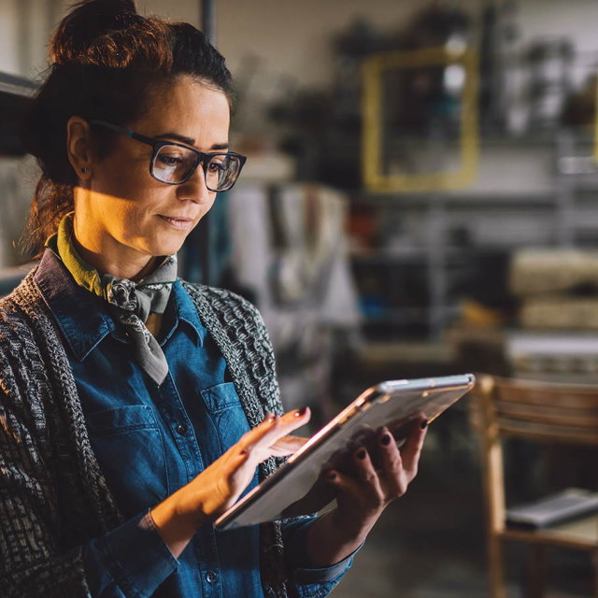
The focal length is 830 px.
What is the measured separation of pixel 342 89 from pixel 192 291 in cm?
655

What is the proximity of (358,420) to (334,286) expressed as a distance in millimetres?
4932

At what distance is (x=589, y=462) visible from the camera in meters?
3.03

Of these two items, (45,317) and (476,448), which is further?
(476,448)

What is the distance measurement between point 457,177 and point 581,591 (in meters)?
4.82

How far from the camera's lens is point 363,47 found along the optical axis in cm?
734

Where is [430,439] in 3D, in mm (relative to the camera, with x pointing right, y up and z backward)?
(781, -837, -4914)

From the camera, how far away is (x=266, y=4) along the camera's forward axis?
764cm

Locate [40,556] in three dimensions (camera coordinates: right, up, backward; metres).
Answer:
(-0.25, -0.25, -0.81)

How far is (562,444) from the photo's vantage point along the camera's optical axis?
3.05 metres

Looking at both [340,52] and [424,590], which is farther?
[340,52]

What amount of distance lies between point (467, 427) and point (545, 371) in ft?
5.05

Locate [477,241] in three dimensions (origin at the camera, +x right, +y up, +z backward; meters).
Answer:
(1.59, 0.51, -7.32)

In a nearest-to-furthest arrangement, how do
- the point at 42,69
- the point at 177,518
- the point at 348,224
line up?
1. the point at 177,518
2. the point at 42,69
3. the point at 348,224

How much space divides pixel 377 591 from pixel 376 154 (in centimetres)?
490

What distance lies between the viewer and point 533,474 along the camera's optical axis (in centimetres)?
398

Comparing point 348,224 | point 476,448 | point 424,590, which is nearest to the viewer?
point 424,590

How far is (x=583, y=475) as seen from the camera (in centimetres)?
304

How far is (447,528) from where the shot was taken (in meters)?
3.46

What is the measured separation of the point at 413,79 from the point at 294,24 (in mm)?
1359

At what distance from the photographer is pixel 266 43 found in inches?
306

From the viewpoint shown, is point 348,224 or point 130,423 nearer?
point 130,423

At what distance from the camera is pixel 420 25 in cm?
725
